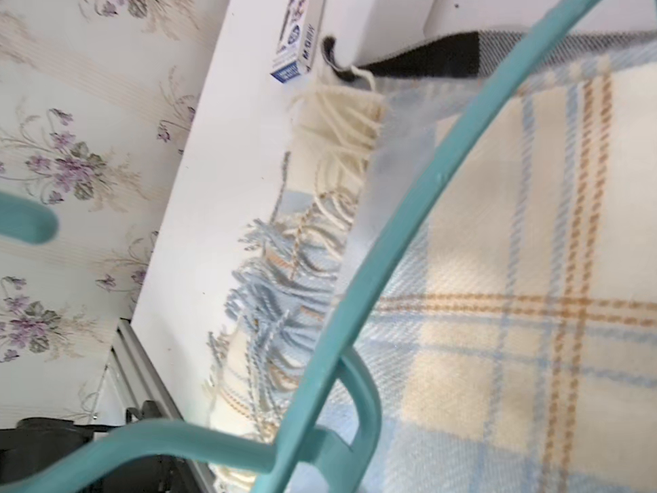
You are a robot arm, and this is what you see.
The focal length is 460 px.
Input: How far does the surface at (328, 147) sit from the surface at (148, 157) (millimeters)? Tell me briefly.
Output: Going straight from the surface at (148, 157) to the surface at (328, 147) covers 467 mm.
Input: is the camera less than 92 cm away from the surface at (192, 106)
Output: yep
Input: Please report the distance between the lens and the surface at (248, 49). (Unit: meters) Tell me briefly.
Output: In camera coordinates, the surface at (248, 49) has a depth of 0.552 m.
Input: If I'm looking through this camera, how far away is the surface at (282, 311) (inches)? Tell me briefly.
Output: The distance between the lens and the surface at (282, 311) is 12.2 in.
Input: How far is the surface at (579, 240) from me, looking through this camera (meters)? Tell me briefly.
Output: Measured from the camera, the surface at (579, 240) is 0.134 m away.
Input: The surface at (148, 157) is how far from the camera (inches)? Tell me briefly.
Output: The surface at (148, 157) appears at a camera distance of 27.1 in.
